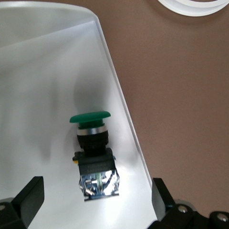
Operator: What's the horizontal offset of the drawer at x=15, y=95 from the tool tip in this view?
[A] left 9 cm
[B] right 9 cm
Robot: A
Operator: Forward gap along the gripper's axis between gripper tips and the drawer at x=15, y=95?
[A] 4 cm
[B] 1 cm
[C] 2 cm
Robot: A
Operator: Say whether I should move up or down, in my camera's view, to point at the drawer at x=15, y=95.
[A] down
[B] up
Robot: B
